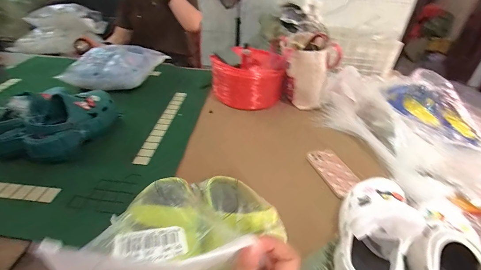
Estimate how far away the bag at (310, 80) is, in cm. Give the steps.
Opposite edges: (333, 43), (303, 110)
True size parallel to the image plane ≈ 25.3 cm
Size in pixels = sqrt((333 - 303)^2 + (110 - 43)^2) = 73 px
Focal length ≈ 260 px
Depth = focal length * true size / size in pixels = 260 * 25.3 / 73 = 90.1 cm
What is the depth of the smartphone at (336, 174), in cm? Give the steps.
Opposite edges: (308, 152), (347, 193)
True size parallel to the image plane ≈ 14.3 cm
Size in pixels = sqrt((347 - 308)^2 + (193 - 152)^2) = 57 px
Depth = focal length * true size / size in pixels = 260 * 14.3 / 57 = 65.2 cm
